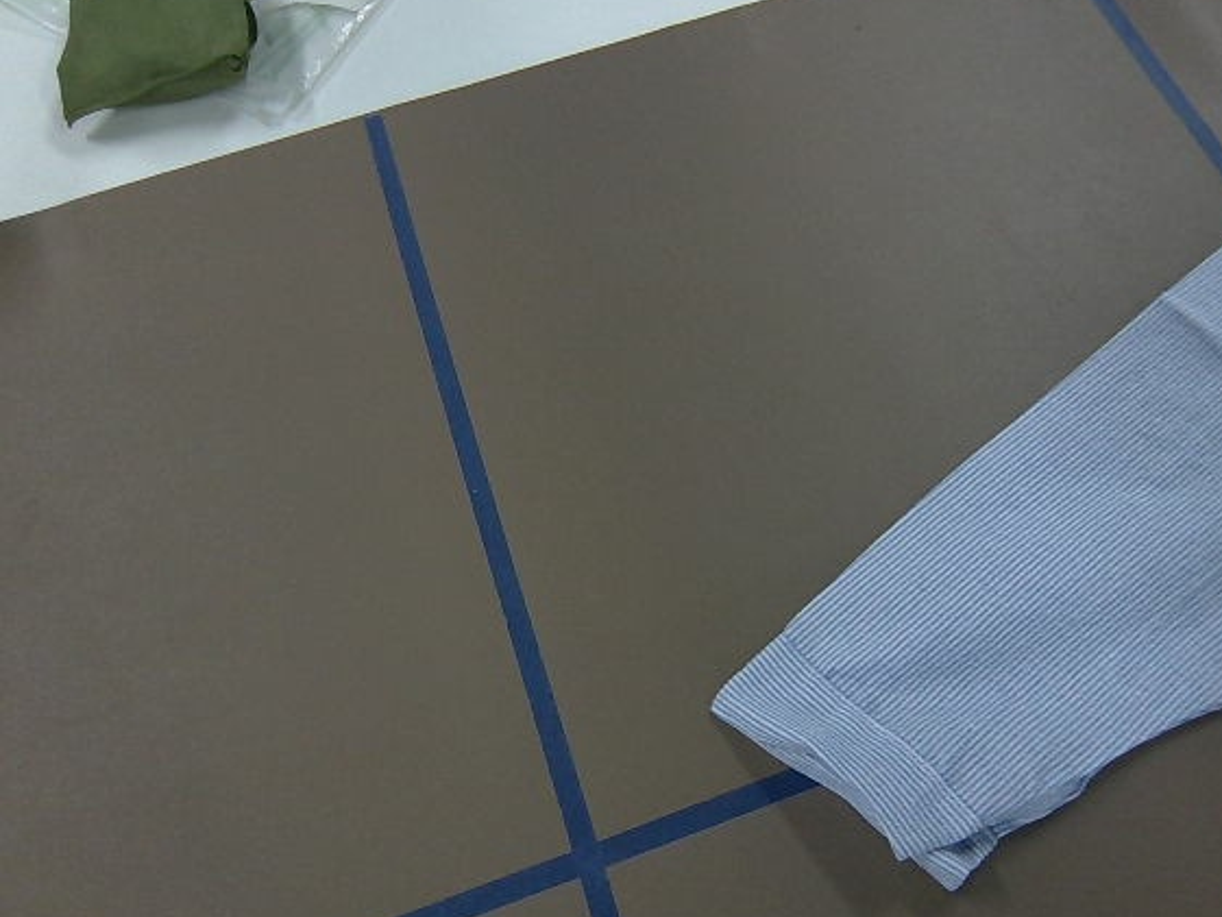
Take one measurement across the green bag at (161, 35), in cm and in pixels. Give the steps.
Actual size ~ 12.7 cm
Endpoints: (62, 58), (254, 15)
Size in pixels = sqrt((254 - 62)**2 + (58 - 15)**2) = 197 px
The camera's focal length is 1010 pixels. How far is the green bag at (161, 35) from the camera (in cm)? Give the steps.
Depth = focal length * actual size / size in pixels = 1010 * 12.7 / 197 = 65.1 cm
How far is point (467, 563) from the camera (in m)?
0.439
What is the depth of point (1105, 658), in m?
0.412
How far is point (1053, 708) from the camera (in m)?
0.403
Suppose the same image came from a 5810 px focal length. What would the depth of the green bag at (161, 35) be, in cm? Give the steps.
Depth = focal length * actual size / size in pixels = 5810 * 12.7 / 197 = 374.6 cm
